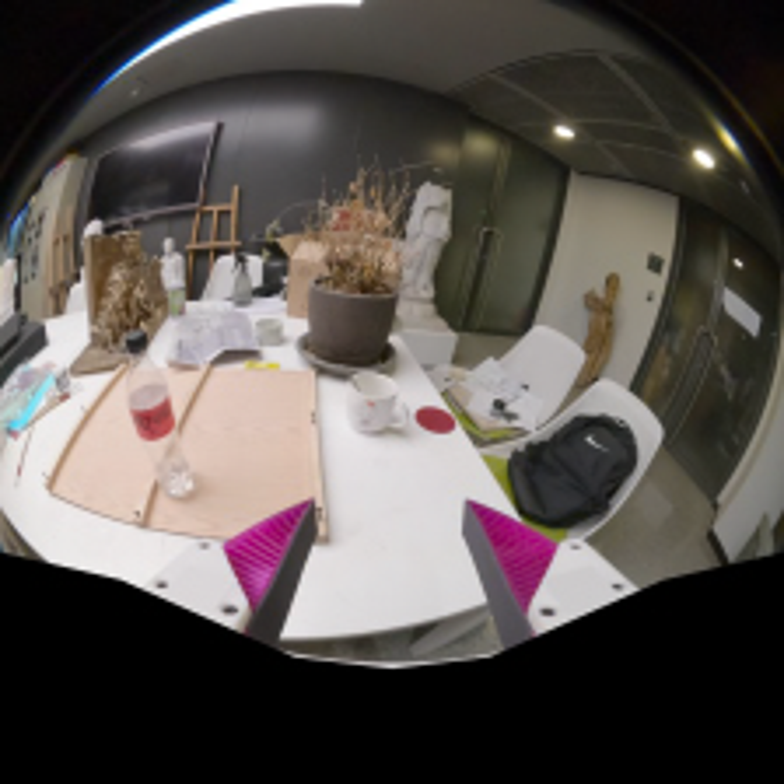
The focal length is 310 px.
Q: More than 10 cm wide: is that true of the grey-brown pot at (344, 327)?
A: Yes
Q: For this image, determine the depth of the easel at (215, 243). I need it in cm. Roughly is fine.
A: 200
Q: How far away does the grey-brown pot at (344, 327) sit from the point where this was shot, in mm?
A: 681
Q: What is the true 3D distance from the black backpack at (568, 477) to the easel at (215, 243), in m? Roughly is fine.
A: 2.79
